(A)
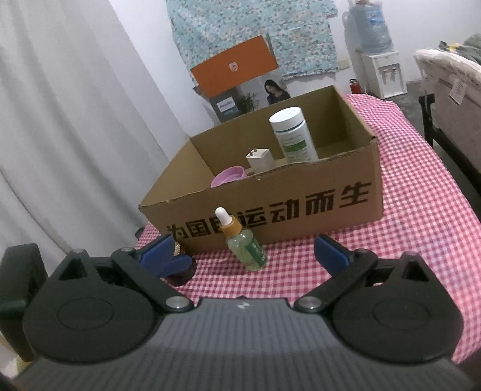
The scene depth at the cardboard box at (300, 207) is 9.4 inches.
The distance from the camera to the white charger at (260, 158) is 15.2 inches.
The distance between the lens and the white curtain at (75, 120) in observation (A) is 40.5 inches.
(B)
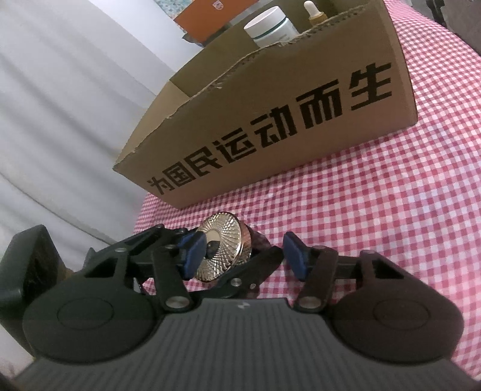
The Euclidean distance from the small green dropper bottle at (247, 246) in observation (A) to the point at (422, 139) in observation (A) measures 13.2 inches.
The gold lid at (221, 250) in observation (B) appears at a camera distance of 5.5 inches.
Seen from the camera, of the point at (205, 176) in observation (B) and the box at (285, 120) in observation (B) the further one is the point at (205, 176) in observation (B).
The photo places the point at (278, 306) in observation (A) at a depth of 2.2 inches.
